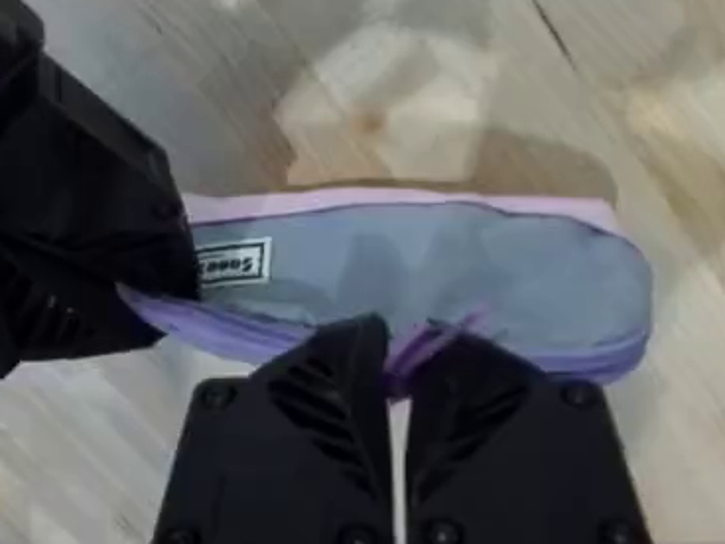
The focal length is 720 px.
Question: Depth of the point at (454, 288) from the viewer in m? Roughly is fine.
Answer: Close to 0.23 metres.

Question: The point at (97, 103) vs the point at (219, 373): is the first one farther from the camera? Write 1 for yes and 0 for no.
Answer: 0

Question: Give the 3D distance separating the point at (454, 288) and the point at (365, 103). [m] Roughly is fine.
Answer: That's roughly 0.12 metres.

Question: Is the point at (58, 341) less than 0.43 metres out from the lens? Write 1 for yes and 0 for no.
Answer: 1

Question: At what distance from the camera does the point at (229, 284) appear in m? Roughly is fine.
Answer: I'd estimate 0.28 metres.

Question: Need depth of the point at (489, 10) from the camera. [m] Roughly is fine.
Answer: I'd say 0.30 metres.

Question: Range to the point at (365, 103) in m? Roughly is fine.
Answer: 0.32 metres, roughly.

